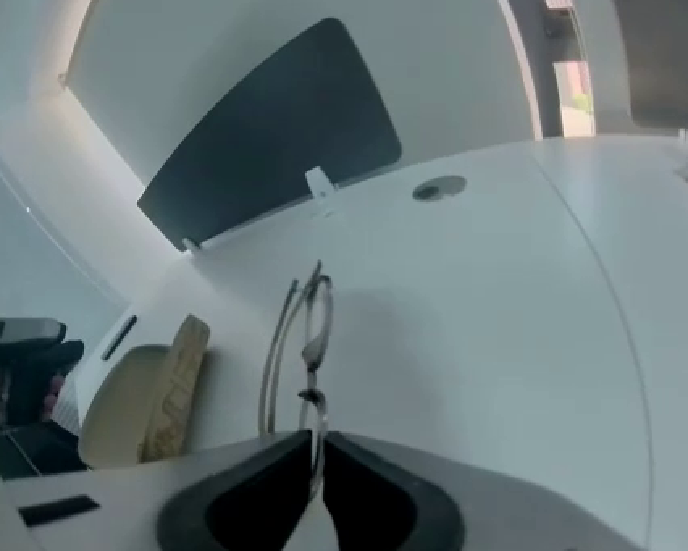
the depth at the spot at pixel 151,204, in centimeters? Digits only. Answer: 60.5
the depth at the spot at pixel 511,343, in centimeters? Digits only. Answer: 12.3
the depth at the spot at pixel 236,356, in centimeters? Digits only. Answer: 22.0
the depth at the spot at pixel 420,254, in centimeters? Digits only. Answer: 21.6
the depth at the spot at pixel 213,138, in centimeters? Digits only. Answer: 41.9
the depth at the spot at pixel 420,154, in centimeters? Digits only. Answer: 40.9
